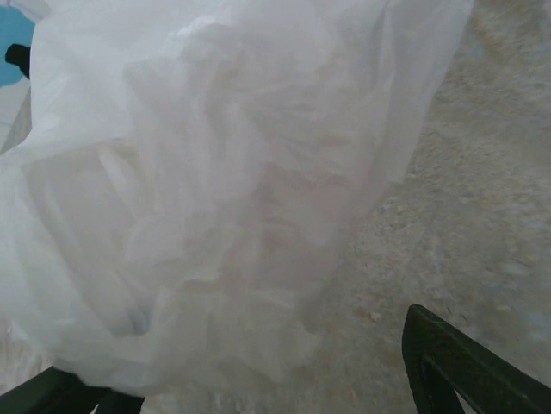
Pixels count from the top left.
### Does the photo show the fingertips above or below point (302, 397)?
above

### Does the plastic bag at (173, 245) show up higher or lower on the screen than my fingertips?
higher

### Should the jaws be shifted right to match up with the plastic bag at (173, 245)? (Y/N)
N

